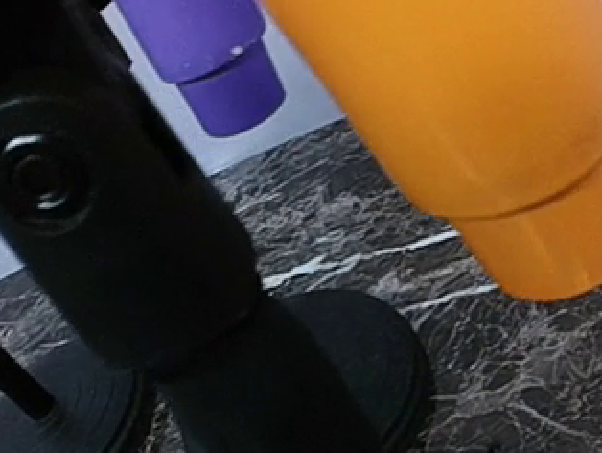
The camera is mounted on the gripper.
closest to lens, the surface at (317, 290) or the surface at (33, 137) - the surface at (33, 137)
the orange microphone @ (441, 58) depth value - 55 millimeters
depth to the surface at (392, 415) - 232 millimeters
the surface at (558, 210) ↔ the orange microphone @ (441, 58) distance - 23 millimeters
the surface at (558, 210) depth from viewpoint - 67 millimeters
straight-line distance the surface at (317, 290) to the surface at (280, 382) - 219 millimeters
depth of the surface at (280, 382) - 85 millimeters
